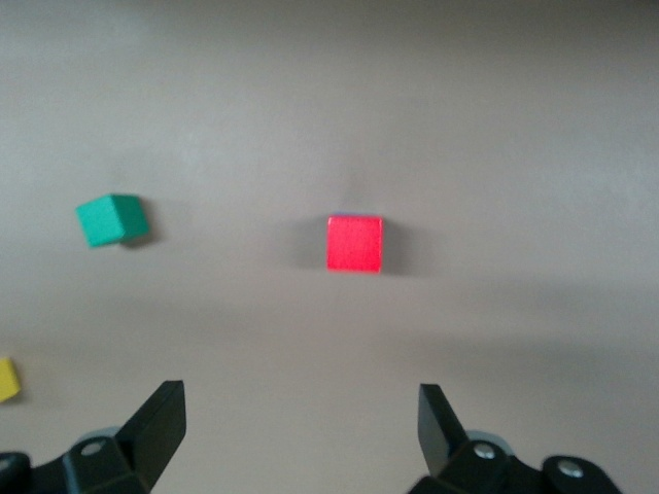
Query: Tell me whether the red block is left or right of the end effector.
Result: right
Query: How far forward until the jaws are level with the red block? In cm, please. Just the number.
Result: 22.6
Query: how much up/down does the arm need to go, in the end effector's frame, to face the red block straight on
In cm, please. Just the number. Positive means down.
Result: -3.8
